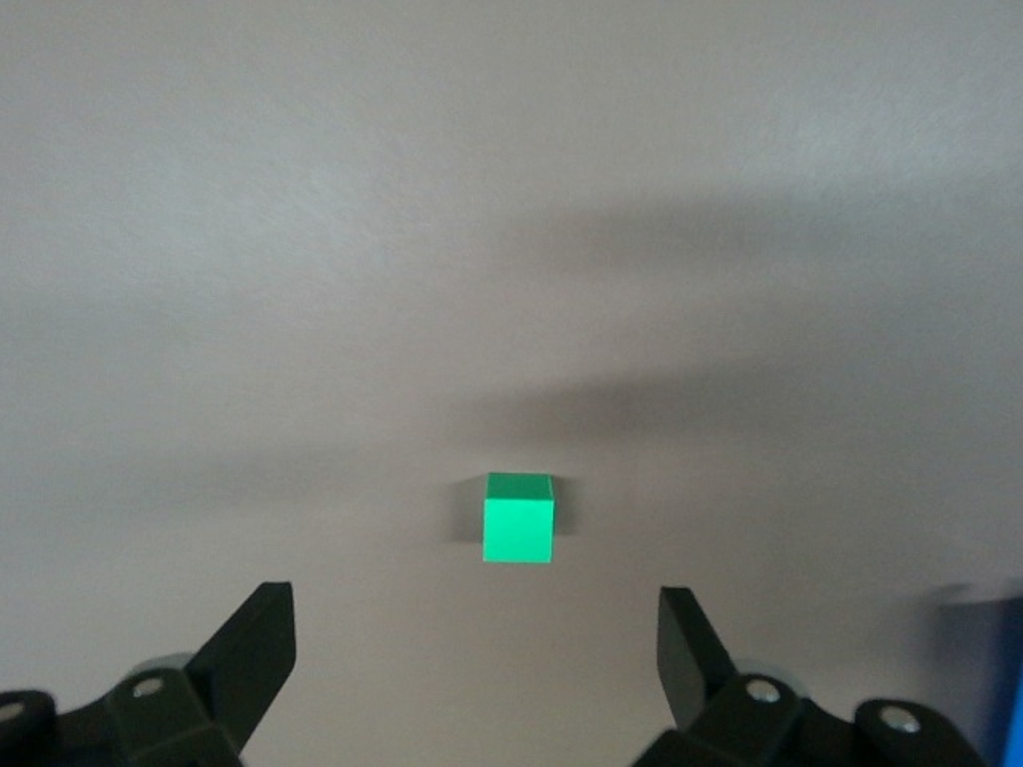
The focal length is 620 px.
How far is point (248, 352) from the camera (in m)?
0.324
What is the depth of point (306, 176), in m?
0.302
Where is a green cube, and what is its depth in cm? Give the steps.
Position in the image: (520, 499)
Edges: (518, 473), (518, 561)
Size in pixels = 561 - 473 = 88 px
Real size: about 4.6 cm
Depth = focal length * real size / size in pixels = 620 * 4.6 / 88 = 32.4 cm
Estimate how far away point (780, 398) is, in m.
0.328
